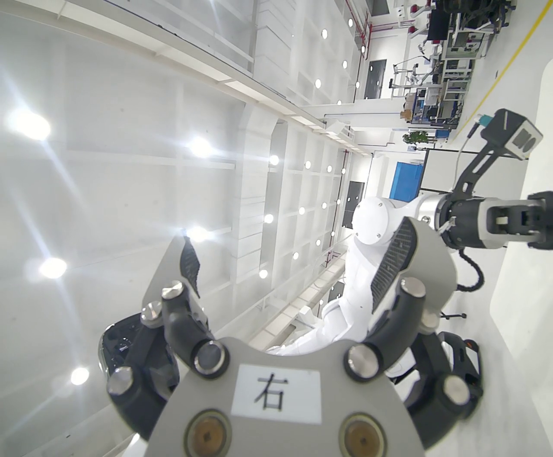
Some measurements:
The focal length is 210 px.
I'd like to know the distance between the point at column 89, row 53 and the point at column 145, row 224. Measure in meters. Just the number.
=> 2.52
For the point at column 273, row 183 and the point at column 455, row 29, whose distance to the camera is larger?
=> point at column 273, row 183
Give me the range from the camera to the point at column 89, row 53. Measure in meters. Just the number.
=> 2.46
From where the camera stands, is the point at column 259, row 61 or the point at column 133, row 274 closer?
=> point at column 133, row 274
How far is the point at column 259, row 61 to the point at column 455, row 29? Measure in meters. Just the number.
=> 3.62
Estimate depth: the point at column 119, row 270. Measure in meters. Just the number.
=> 3.32
